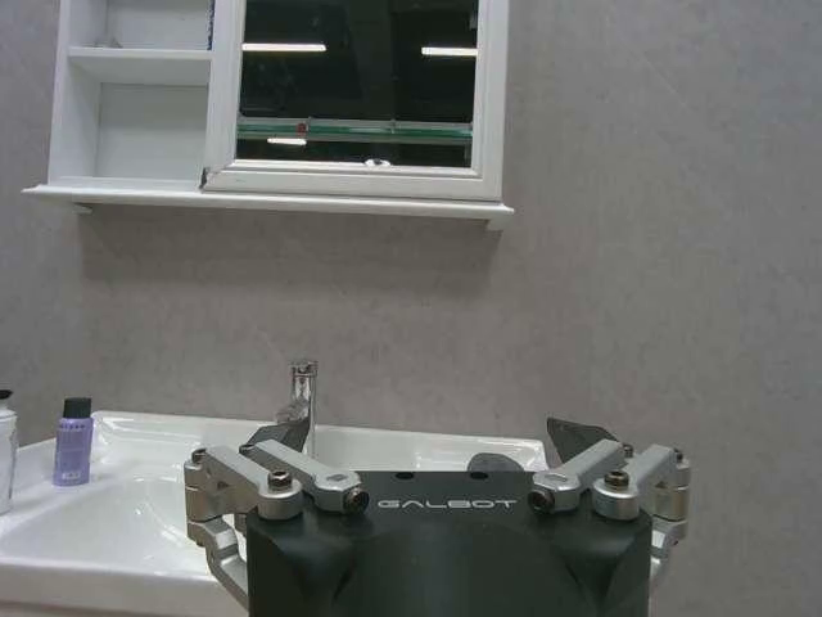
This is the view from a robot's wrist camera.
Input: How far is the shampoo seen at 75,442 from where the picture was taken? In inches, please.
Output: 28 inches
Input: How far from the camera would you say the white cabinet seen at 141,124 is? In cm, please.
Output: 92 centimeters
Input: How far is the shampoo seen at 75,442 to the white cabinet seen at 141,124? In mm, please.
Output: 580 millimeters
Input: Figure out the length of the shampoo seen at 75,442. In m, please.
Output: 0.12 meters
